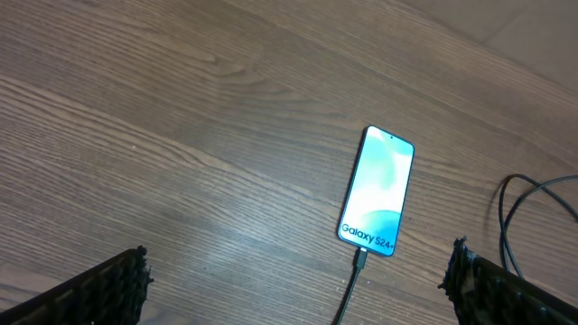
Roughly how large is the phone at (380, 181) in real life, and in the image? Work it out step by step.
Actual size ≈ 15.5 cm
Edges: (364, 247), (392, 134)
Size in the image = √((392 − 364)² + (247 − 134)²) = 116 px
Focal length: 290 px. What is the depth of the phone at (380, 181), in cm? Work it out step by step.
Distance = focal length × actual size / size in the image = 290 × 15.5 / 116 = 38.8 cm
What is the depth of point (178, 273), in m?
0.29
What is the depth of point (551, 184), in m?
0.47
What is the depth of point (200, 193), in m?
0.32
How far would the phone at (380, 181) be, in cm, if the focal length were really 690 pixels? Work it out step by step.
Distance = focal length × actual size / size in the image = 690 × 15.5 / 116 = 92.2 cm
